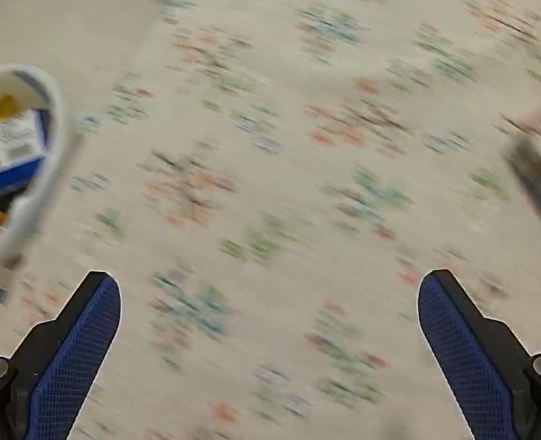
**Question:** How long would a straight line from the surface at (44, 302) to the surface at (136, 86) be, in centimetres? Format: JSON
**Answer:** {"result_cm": 15.3}

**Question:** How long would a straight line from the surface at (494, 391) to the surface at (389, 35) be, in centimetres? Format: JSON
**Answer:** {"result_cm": 25.3}

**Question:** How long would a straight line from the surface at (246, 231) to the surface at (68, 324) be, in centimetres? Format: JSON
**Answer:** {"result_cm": 14.8}

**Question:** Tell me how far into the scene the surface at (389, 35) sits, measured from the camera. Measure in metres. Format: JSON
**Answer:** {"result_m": 0.270}

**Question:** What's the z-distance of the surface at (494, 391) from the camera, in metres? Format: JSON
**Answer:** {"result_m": 0.072}

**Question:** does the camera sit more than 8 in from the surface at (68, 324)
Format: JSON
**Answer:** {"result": false}

